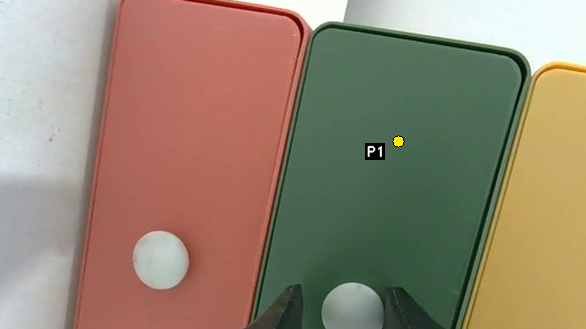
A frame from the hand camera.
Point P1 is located 5 cm from the end effector's fingertips.
